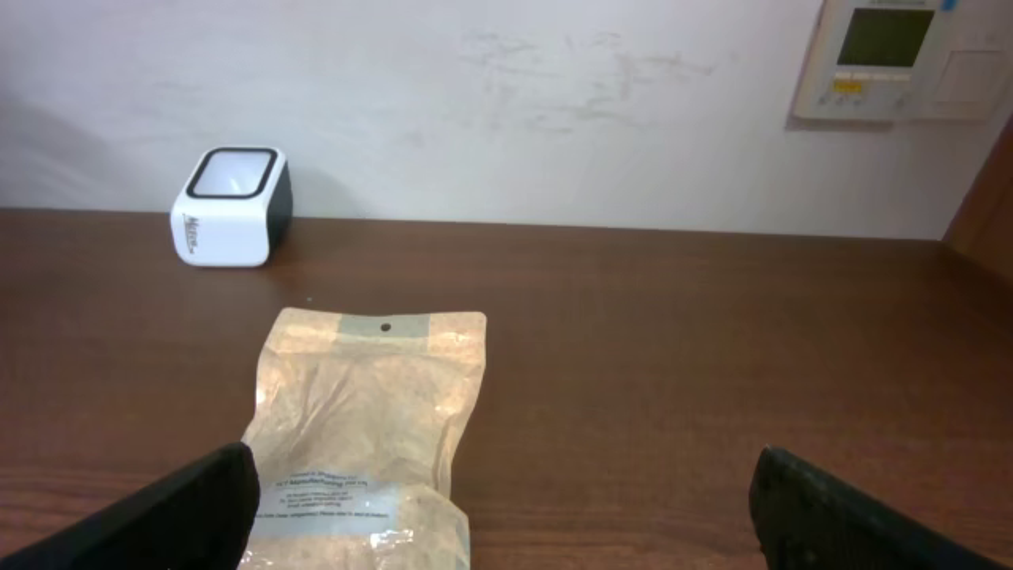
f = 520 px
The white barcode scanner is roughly 0.118 m across.
